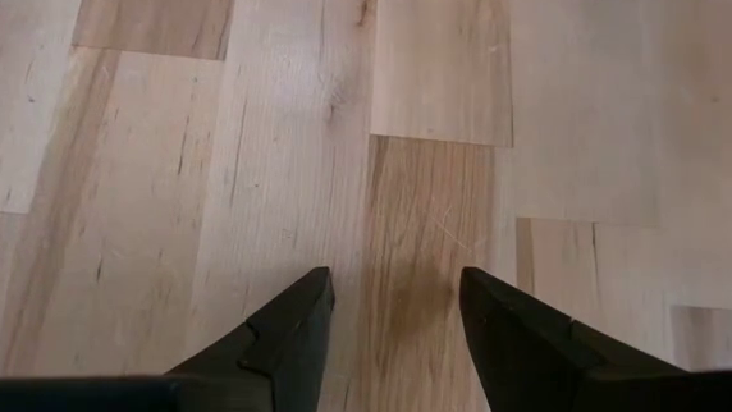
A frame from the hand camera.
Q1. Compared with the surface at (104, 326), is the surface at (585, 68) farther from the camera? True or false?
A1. True.

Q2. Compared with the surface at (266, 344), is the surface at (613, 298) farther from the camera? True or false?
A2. True.

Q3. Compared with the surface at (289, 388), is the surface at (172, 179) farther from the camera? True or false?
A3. True.

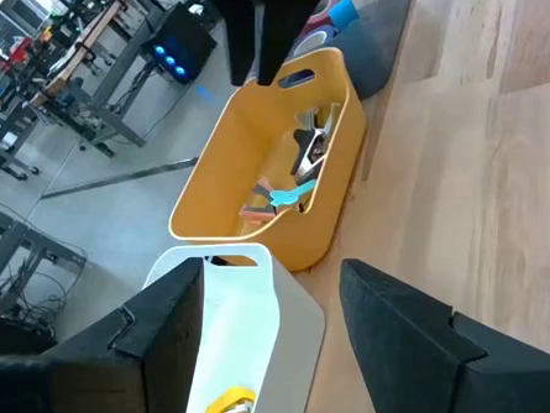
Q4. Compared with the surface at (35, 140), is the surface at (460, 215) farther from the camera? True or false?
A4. False.

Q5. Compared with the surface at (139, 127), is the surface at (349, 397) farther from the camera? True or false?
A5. False.

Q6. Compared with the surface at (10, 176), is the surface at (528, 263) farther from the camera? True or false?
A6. False.

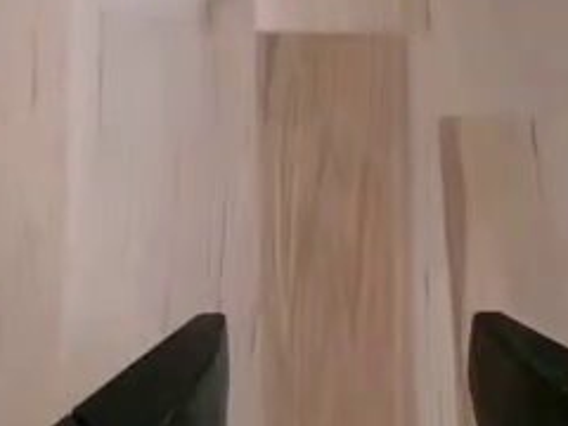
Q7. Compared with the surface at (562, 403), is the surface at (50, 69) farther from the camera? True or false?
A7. True.

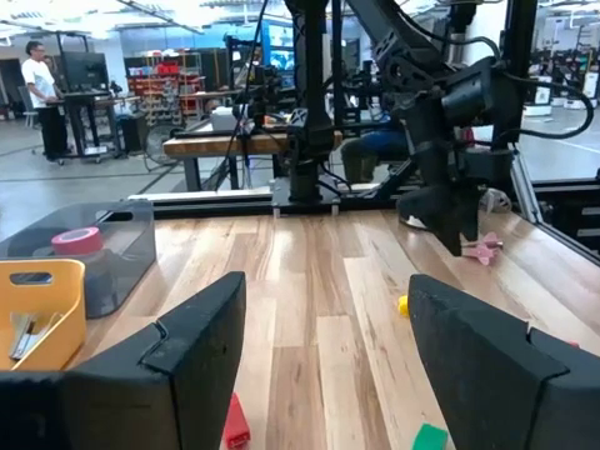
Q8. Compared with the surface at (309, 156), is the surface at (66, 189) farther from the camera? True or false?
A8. True.

